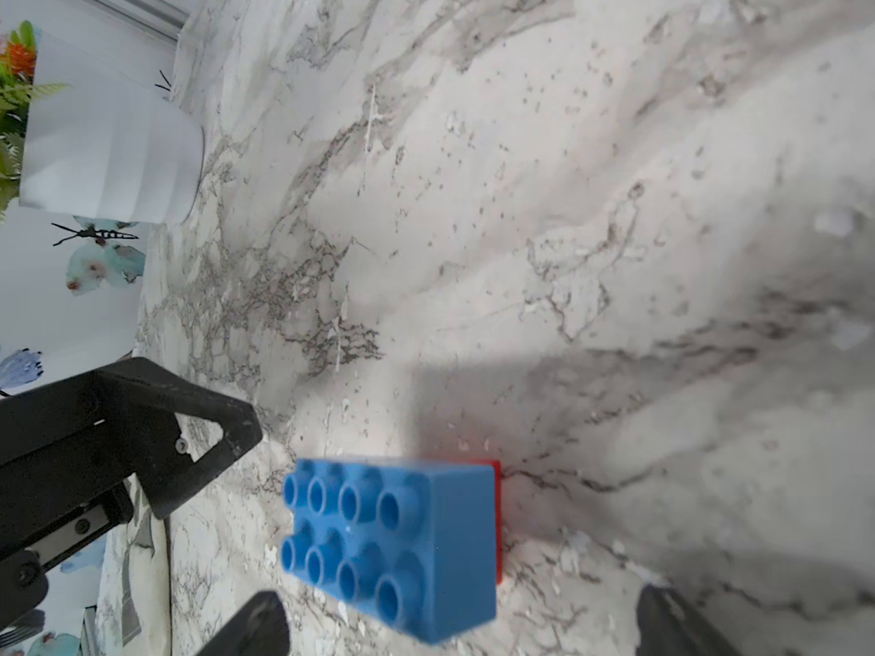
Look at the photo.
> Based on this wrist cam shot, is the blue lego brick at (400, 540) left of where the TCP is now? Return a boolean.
true
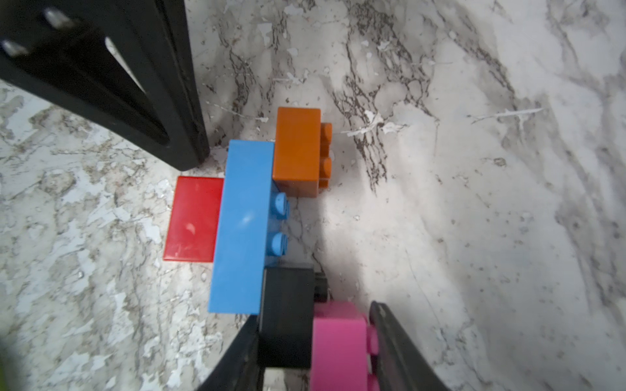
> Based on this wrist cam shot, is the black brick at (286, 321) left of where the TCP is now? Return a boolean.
true
